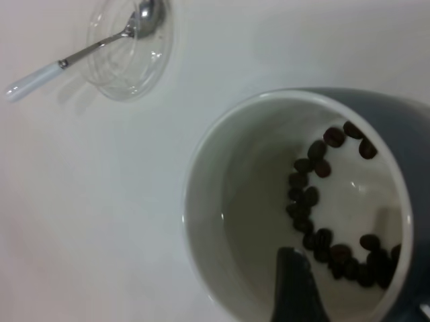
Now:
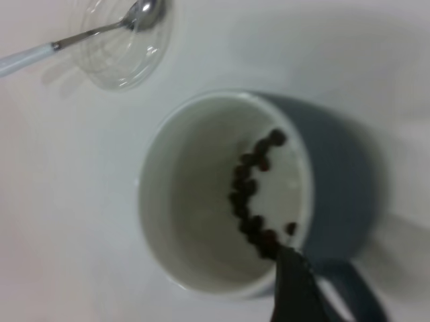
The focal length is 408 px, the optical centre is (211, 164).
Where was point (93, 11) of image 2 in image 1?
[96, 24]
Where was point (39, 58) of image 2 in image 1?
[48, 78]
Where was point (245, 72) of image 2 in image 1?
[251, 65]
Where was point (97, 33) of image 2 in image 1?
[101, 45]
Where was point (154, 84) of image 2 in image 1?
[162, 89]
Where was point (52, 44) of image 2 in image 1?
[59, 62]
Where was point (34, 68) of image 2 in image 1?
[47, 88]
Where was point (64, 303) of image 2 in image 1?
out of view
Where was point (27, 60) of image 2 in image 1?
[37, 81]
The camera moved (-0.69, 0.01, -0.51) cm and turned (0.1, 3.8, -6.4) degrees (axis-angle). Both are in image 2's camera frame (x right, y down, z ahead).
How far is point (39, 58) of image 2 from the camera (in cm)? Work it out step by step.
Same point in image 1: (48, 78)
Lens distortion: small
Corrected for the turn = (48, 78) rotated by (-0.1, -3.8, 6.4) degrees = (27, 57)
Disparity in x = 27 − 39 = -12 px
Pixels from centre = 27 − 211 = -184 px
Depth = (focal length × move right − pixels from centre × move ahead) / disparity = (408 × (-0.69) − (-184) × (-0.51)) / (-12) = (-281.52 − 93.84) / (-12) = -375.36 / (-12) = 31.3 cm
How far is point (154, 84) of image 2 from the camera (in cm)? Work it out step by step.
Same point in image 1: (162, 89)
Lens distortion: small
Corrected for the turn = (162, 89) rotated by (-0.1, -3.8, 6.4) degrees = (143, 82)
Disparity in x = 143 − 154 = -11 px
Pixels from centre = 143 − 211 = -68 px
Depth = (focal length × move right − pixels from centre × move ahead) / disparity = (408 × (-0.69) − (-68) × (-0.51)) / (-11) = (-281.52 − 34.68) / (-11) = -316.2 / (-11) = 28.7 cm
